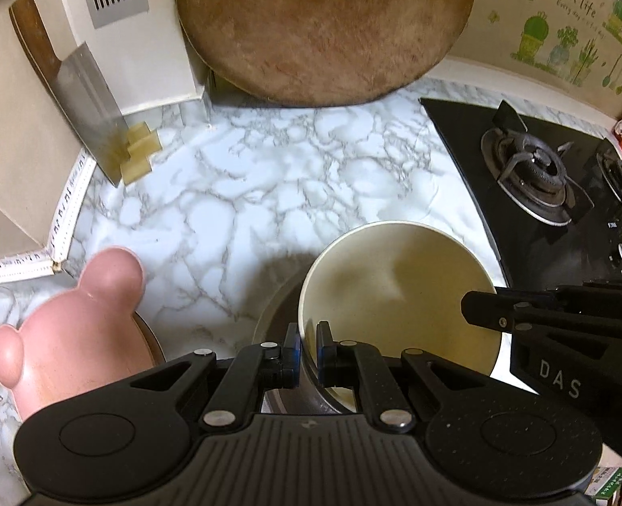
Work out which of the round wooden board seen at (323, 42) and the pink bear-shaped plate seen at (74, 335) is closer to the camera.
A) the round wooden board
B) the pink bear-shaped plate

B

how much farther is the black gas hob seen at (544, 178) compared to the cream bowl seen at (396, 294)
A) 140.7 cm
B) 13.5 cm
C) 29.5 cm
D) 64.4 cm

B

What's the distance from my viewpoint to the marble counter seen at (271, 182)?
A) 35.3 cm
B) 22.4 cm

A

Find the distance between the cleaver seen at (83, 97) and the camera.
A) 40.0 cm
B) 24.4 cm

B

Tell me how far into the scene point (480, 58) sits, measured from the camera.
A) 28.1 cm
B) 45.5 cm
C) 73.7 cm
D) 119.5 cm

B

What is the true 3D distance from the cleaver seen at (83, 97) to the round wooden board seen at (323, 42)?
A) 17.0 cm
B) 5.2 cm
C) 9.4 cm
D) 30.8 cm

D

